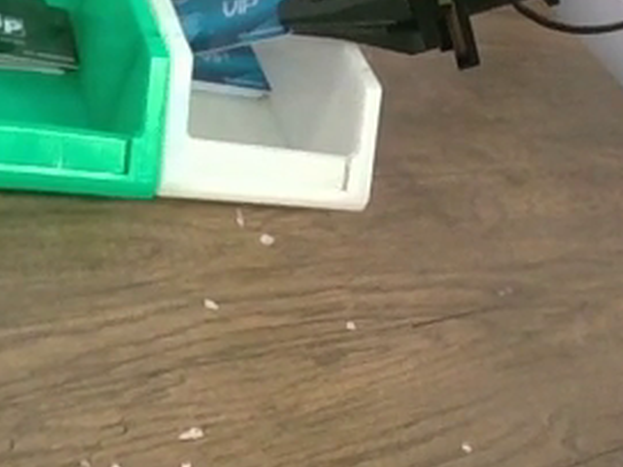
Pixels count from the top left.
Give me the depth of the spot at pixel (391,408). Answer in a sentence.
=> From where the picture was taken, the spot at pixel (391,408) is about 44.0 centimeters away.
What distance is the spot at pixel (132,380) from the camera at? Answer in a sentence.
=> The camera is separated from the spot at pixel (132,380) by 39.2 centimeters.
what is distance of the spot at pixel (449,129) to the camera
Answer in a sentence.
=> Along the camera's viewing axis, the spot at pixel (449,129) is 65.2 centimeters out.
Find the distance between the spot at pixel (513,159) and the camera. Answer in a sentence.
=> The distance between the lens and the spot at pixel (513,159) is 65.9 centimeters.
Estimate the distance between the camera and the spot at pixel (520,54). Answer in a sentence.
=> The distance between the lens and the spot at pixel (520,54) is 79.6 centimeters.
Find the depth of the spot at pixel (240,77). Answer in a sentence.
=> From the viewpoint of this photo, the spot at pixel (240,77) is 56.9 centimeters away.
